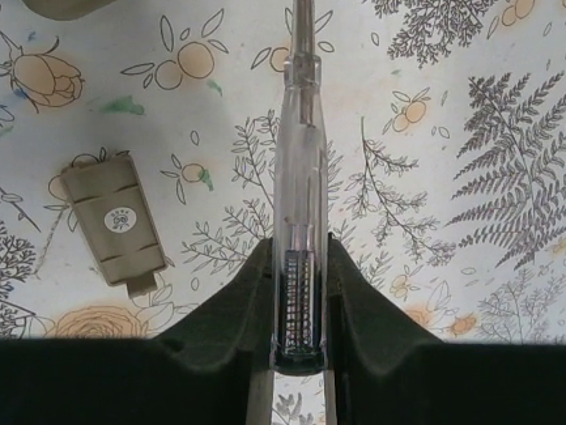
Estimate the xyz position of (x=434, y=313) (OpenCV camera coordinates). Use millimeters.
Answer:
(92, 61, 311)

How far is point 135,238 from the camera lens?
195 mm

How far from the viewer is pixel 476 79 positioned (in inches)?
8.23

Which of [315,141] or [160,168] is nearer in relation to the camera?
[315,141]

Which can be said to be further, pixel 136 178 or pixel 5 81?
pixel 136 178

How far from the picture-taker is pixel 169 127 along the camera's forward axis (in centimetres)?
17.4

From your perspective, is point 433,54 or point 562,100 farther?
point 562,100

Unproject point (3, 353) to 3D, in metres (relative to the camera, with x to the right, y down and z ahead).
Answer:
(-0.019, 0.009, 0.036)

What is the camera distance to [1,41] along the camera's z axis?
0.140m

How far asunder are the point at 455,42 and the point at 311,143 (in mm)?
113

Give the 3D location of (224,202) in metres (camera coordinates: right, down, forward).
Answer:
(-0.023, -0.004, 0.202)

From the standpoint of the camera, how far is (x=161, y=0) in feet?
0.485

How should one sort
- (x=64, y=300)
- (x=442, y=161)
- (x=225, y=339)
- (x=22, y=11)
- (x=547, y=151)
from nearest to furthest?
(x=225, y=339) < (x=22, y=11) < (x=64, y=300) < (x=442, y=161) < (x=547, y=151)

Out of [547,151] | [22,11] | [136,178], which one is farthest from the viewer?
[547,151]

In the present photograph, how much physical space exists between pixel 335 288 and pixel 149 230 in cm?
11.1

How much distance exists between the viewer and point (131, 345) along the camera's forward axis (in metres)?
0.036

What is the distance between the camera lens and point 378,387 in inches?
1.81

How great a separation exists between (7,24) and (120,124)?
43mm

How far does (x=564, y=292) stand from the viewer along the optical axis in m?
0.362

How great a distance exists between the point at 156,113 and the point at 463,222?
0.564 ft

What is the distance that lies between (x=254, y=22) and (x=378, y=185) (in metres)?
0.096

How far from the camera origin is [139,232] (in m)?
0.194

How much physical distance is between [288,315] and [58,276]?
122 mm
